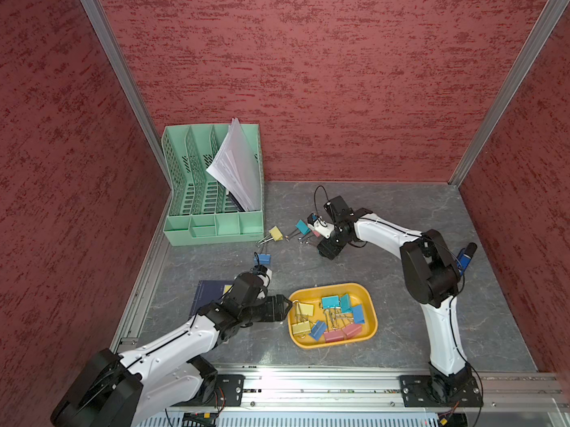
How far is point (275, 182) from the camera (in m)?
1.244
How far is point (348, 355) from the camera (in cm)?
81.7
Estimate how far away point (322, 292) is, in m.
0.894
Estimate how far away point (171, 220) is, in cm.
101.4
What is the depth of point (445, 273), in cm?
58.4
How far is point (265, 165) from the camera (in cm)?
119.4
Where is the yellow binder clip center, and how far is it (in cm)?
(299, 327), 83.5 cm
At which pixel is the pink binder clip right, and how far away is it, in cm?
(352, 330), 83.1 cm
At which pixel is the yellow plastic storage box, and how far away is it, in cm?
(331, 315), 87.8 cm
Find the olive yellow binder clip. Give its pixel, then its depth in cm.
(304, 309), 86.7 cm
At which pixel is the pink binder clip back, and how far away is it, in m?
(337, 335), 0.845 m
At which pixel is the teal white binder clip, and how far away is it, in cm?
(328, 302), 89.1 cm
